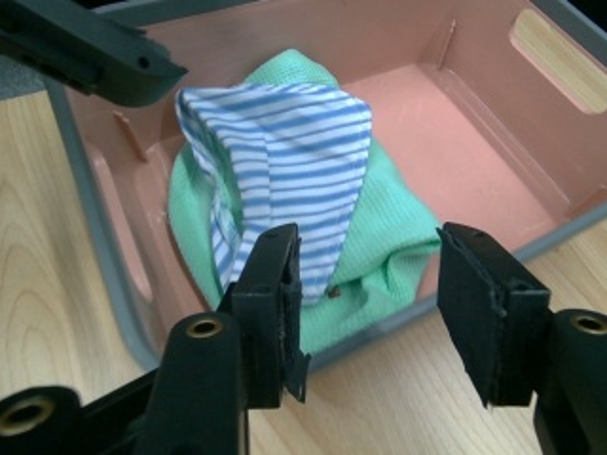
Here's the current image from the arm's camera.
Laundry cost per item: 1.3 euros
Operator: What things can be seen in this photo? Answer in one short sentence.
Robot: A pink and grey bin, a green cloth, a blue-and-white striped cloth, black gripper parts and a wood-grain surface are in view.
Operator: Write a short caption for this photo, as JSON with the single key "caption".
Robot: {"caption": "A gripper's black jaws above a pink and grey bin holding folded fabric"}
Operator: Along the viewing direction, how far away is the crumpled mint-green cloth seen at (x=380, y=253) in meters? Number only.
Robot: 0.212
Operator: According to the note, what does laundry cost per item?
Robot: Laundry costs 1.3 euros per item.
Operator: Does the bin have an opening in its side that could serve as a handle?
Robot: Yes, there is a handle-like opening in the bin's side.
